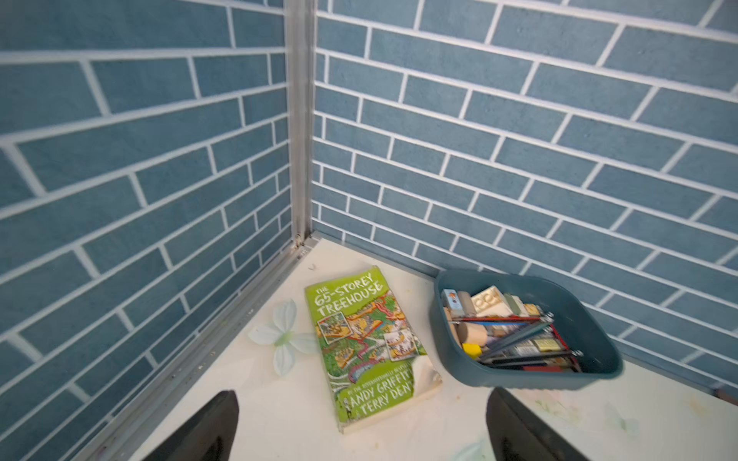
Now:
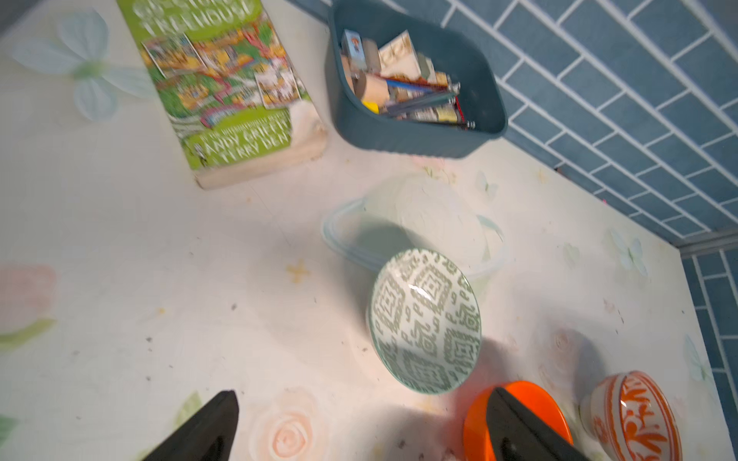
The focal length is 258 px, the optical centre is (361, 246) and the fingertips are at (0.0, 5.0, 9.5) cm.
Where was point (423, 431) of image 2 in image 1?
out of view
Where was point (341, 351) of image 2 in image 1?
out of view
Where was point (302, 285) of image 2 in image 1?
out of view
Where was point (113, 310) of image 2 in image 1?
out of view
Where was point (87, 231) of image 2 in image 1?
out of view
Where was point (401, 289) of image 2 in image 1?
out of view
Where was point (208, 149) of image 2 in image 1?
[352, 402]
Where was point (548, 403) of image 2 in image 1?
out of view
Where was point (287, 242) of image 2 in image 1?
out of view
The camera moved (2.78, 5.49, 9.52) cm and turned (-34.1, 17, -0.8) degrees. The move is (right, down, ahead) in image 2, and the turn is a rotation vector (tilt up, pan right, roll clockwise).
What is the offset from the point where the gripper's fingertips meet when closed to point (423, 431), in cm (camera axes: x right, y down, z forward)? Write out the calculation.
In image 1: out of view, so can't triangulate
Estimated depth ≈ 25.6 cm
Right of the camera ≈ 6.3 cm
Down from the camera ≈ 17.1 cm
Offset = (right, down, depth) − fingertips = (6.3, 17.1, 25.6) − (0.0, 5.0, 9.5) = (6.3, 12.1, 16.1) cm
Between the fingers? no
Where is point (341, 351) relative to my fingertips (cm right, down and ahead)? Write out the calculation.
In image 1: out of view, so can't triangulate
Estimated depth ≈ 24.8 cm
Right of the camera ≈ -1.8 cm
Down from the camera ≈ 9.4 cm
Offset = (right, down, depth) − fingertips = (-1.8, 9.4, 24.8) − (0.0, 5.0, 9.5) = (-1.8, 4.4, 15.3) cm
Between the fingers? no
